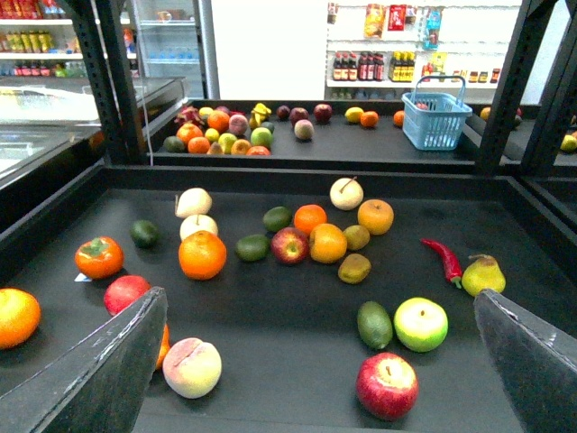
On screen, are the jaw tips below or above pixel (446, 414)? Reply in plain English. In the picture, the jaw tips are above pixel (446, 414).
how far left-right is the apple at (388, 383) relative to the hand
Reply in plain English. 12.2 centimetres to the right to line up with the apple at (388, 383).
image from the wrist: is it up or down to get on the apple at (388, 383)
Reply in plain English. The answer is down.
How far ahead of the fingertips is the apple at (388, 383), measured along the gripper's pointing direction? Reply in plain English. Around 22.4 centimetres to go.
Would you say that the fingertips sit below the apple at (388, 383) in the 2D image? No.
